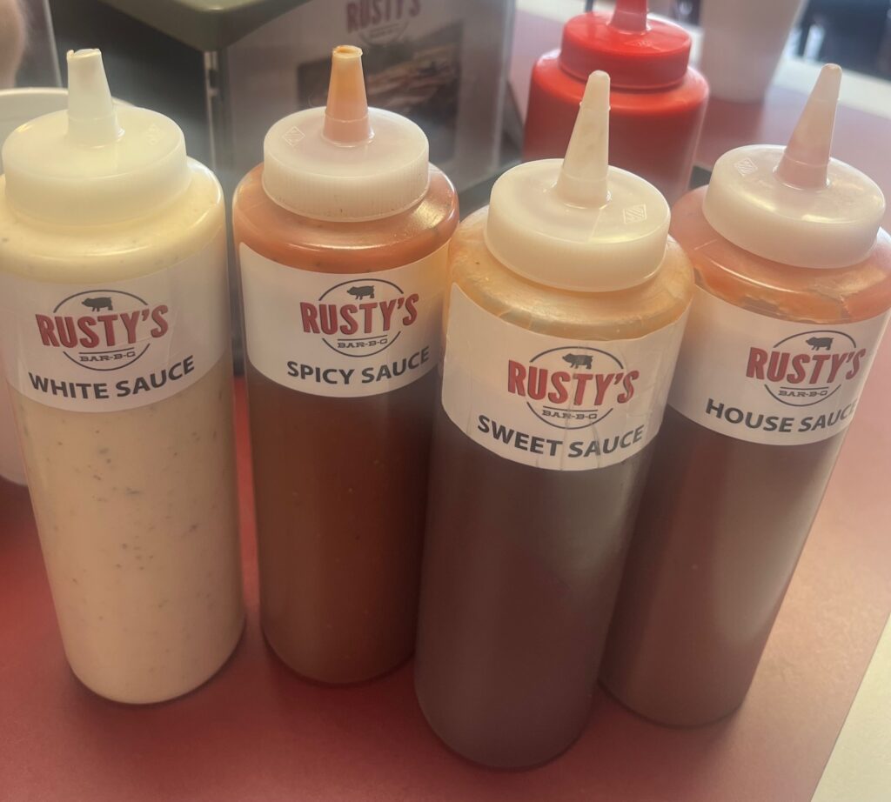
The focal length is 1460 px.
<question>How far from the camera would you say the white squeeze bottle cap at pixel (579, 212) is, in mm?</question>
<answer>approx. 442mm</answer>
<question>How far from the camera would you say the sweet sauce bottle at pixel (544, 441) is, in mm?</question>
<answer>approx. 450mm</answer>
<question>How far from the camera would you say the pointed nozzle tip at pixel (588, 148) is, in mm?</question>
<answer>approx. 435mm</answer>
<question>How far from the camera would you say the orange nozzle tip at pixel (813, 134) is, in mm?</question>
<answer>approx. 456mm</answer>
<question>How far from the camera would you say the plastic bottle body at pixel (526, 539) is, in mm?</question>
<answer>approx. 477mm</answer>
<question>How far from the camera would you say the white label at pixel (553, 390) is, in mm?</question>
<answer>approx. 440mm</answer>
